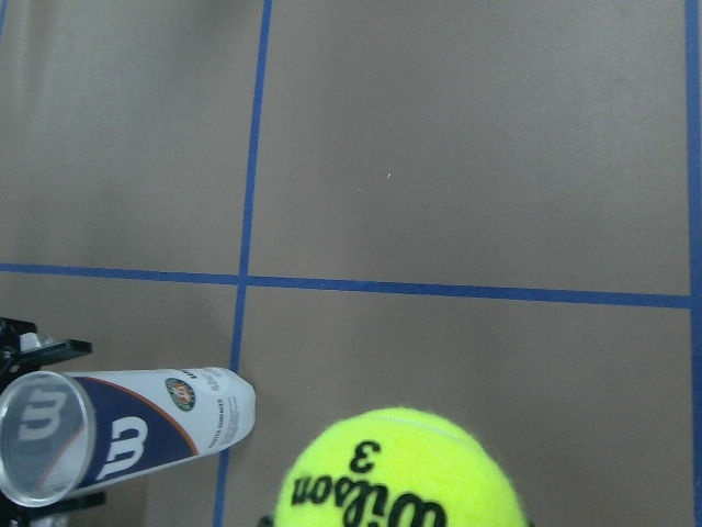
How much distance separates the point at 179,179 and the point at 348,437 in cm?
47.6

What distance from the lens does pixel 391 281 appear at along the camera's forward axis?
46.1cm

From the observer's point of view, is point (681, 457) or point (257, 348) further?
point (257, 348)

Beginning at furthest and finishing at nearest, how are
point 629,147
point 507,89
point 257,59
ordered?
point 257,59 > point 507,89 > point 629,147

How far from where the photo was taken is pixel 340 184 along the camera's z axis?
1.606ft

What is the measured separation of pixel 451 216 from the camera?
454mm

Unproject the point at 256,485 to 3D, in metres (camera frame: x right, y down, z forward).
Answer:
(-0.088, 0.208, 0.470)

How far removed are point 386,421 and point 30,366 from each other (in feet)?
1.061

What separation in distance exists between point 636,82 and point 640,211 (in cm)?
11.1

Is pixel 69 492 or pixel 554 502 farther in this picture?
pixel 554 502

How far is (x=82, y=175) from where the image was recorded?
0.584 metres

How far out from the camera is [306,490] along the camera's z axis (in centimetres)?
11.9

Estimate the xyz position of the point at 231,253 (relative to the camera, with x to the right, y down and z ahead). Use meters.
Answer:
(-0.121, -0.009, 0.513)

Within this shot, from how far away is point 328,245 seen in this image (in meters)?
0.484

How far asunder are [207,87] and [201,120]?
38 mm

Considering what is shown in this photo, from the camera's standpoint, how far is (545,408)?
0.409m

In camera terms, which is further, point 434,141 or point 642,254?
point 434,141

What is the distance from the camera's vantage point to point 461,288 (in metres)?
0.441

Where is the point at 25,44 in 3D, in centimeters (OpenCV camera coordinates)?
(-41.7, -27.8, 64.4)

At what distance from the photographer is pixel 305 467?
12.4cm

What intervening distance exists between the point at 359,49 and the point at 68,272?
40.1cm

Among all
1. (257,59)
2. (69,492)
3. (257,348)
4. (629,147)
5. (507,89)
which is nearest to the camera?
(69,492)

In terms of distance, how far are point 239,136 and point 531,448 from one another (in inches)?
15.90
